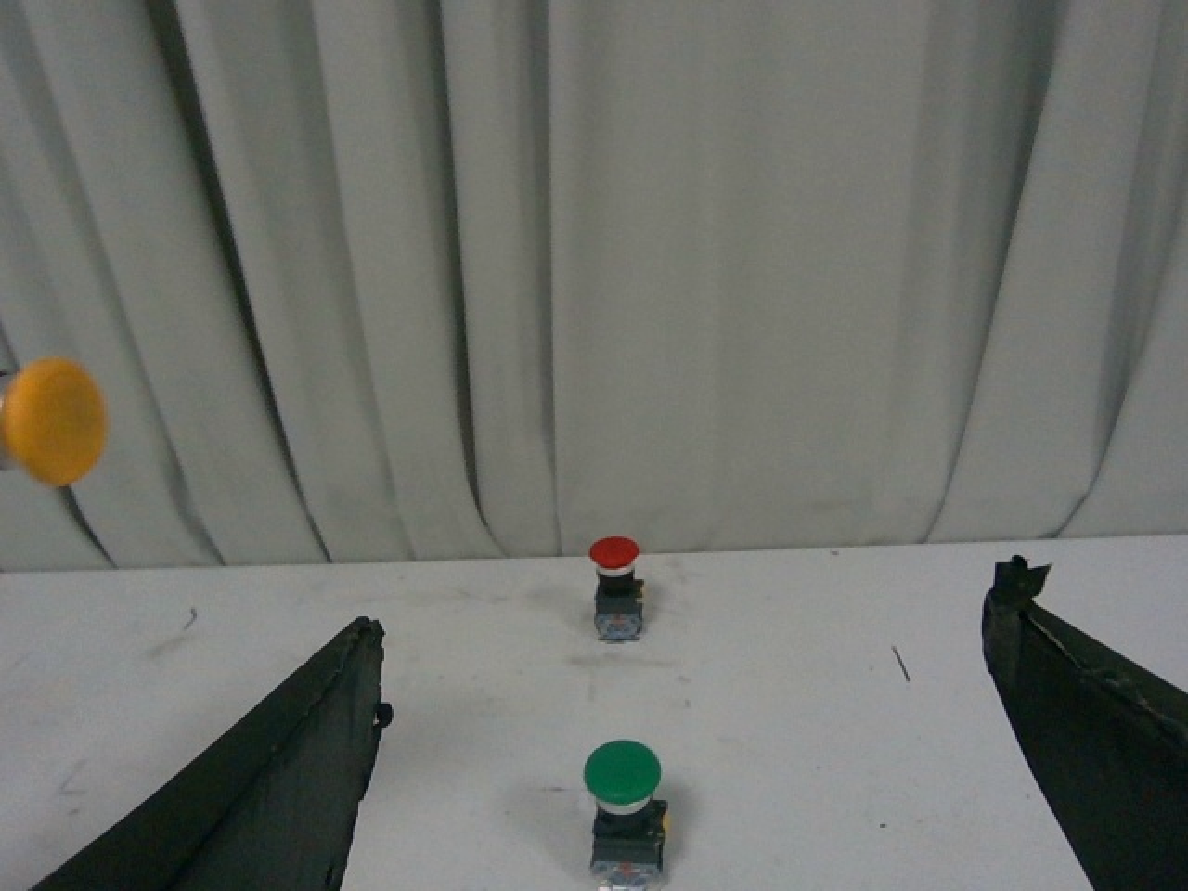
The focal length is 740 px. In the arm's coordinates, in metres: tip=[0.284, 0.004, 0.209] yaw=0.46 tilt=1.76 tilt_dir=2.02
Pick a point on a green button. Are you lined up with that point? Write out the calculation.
Green button: at (620, 769)
Going straight down, the gripper lands: below the image
Offset right in the image ≈ -0.010 m
Offset up in the image ≈ 0.198 m
Image right, in the arm's axes = (cos(yaw), sin(yaw)) = (cos(0.46), sin(0.46)) = (0.896, 0.444)
Image up, in the arm's axes = (-sin(yaw), cos(yaw)) = (-0.444, 0.896)
Move = offset right × image right + offset up × image up = -0.010 × (0.896, 0.444) + 0.198 × (-0.444, 0.896) = (-0.097, 0.173) m
Goal = tip + move = (0.284, 0.004) + (-0.097, 0.173) = (0.187, 0.177) m
Distance to move = √((-0.097)² + 0.173²) = 0.198 m
Lined up (within 0.02 m)? 0.198 ≥ 0.02, so no
